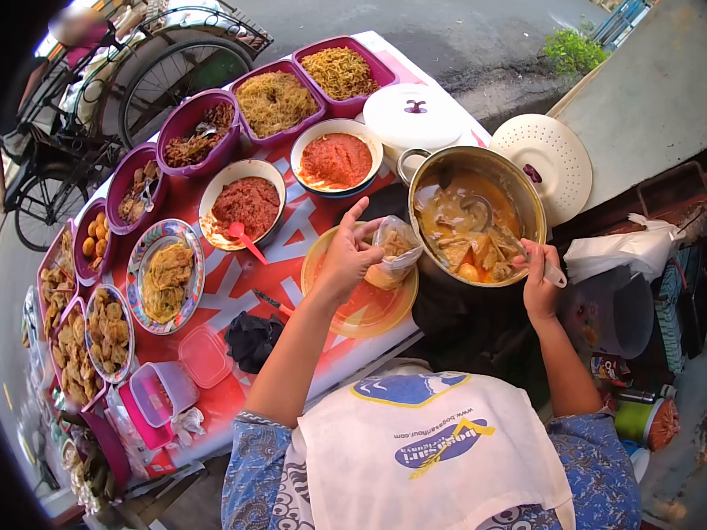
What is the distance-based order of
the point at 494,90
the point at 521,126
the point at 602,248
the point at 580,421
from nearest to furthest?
the point at 580,421 < the point at 602,248 < the point at 521,126 < the point at 494,90

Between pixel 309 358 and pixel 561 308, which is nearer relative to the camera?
pixel 309 358

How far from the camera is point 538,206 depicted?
0.401 meters

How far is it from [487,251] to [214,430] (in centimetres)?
68.0

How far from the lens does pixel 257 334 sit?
1.552ft

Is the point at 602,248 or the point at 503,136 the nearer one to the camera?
the point at 602,248

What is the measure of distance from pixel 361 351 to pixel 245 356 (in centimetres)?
22.2

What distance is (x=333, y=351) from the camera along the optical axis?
0.492 metres

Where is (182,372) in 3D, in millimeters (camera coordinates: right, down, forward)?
(-380, 223, 469)

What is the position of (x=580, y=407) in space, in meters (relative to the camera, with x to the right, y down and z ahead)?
(0.297, 0.193, 0.230)

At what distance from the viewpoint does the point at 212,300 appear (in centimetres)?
50.1

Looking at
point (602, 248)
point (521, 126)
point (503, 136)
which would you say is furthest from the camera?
point (503, 136)

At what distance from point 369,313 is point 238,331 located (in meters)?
0.253

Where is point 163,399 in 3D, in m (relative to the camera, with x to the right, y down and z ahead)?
(-0.441, 0.289, 0.445)

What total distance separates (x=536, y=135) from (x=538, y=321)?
0.355m

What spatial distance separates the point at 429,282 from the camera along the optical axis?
48.1 centimetres

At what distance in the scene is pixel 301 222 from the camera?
0.532 meters

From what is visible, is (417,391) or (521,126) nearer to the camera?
(417,391)

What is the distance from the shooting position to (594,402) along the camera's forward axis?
0.726 ft

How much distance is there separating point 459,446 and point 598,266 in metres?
0.362

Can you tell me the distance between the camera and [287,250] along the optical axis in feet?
1.704

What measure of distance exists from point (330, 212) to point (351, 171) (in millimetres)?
97

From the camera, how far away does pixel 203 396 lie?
1.576 ft
